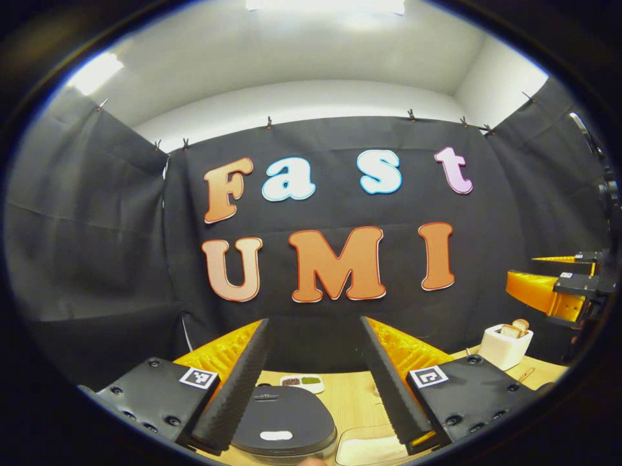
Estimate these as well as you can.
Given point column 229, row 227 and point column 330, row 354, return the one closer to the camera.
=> point column 330, row 354
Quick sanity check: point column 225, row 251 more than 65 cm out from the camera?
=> Yes
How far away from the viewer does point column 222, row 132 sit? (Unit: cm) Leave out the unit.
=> 128.9
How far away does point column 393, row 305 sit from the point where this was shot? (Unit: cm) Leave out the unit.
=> 67.3
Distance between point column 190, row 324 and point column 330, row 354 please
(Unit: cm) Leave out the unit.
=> 78.1
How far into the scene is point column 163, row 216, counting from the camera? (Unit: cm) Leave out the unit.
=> 98.0
